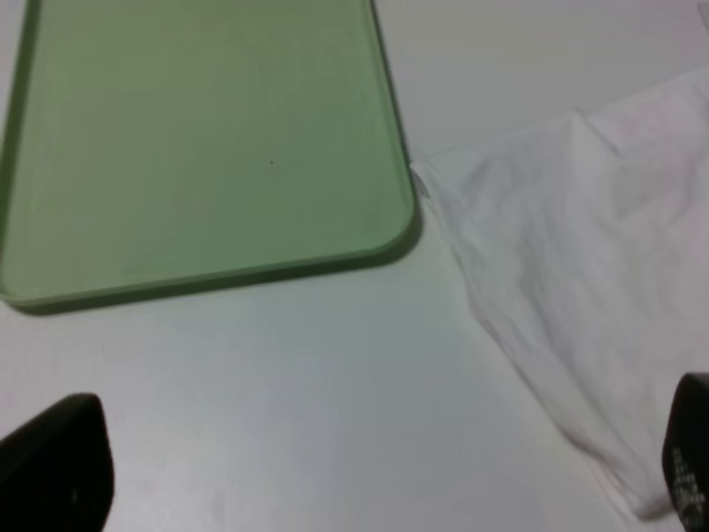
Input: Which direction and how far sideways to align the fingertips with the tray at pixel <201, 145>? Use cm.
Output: left 10.7
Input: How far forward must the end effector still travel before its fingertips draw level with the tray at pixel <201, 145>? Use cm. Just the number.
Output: 33.9
